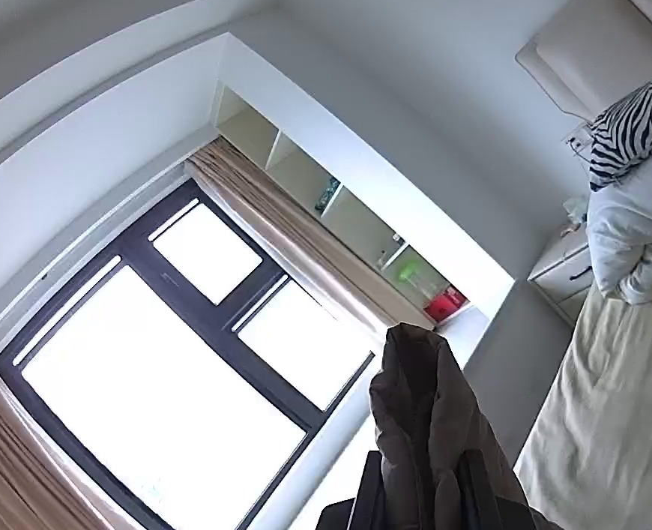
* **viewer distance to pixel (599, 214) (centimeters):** 80
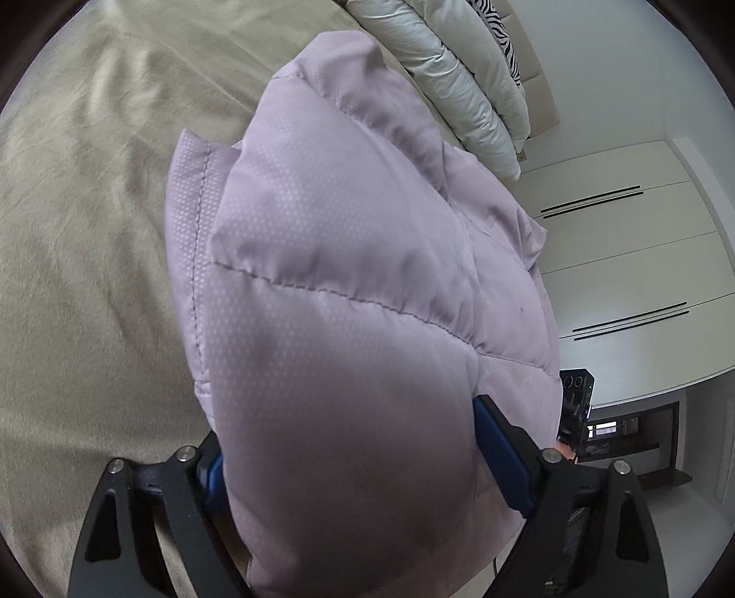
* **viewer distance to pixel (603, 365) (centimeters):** 132
